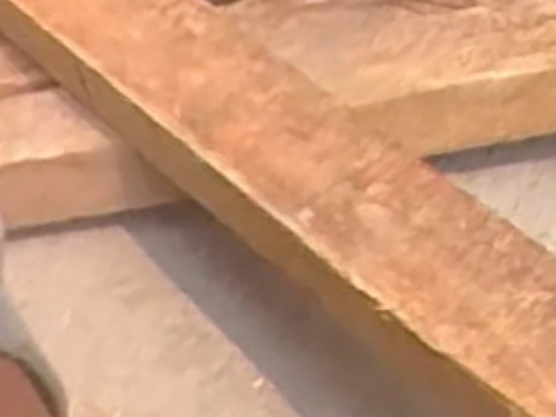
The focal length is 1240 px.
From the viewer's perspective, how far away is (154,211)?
573 mm

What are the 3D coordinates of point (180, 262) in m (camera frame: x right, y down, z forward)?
(-0.044, 0.025, 0.574)

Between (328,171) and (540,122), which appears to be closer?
(328,171)

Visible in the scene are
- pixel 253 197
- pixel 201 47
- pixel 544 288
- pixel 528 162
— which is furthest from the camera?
pixel 528 162

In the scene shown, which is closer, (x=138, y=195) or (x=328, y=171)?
(x=328, y=171)

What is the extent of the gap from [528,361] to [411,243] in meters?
0.064

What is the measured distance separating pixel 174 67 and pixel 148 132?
3.1 cm

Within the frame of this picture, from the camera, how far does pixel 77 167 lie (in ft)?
1.809

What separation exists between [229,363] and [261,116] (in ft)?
0.390

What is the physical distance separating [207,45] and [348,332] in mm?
129

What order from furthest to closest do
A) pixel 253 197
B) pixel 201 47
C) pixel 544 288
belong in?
pixel 201 47 → pixel 253 197 → pixel 544 288

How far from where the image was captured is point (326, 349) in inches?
20.75

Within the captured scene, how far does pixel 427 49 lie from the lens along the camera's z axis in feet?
1.807

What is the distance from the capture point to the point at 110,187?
555 millimetres

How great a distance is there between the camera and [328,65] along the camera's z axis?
0.552 meters

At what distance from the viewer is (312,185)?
1.467 feet

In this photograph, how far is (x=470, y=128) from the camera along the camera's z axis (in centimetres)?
54.4

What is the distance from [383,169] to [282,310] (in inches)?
4.67

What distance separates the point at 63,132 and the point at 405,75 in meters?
0.149

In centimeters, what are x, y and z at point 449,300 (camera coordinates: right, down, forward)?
(5.6, 3.0, 40.0)

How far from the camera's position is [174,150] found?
486 mm

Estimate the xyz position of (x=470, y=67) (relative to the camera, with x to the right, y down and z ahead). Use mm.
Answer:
(82, -61, 535)
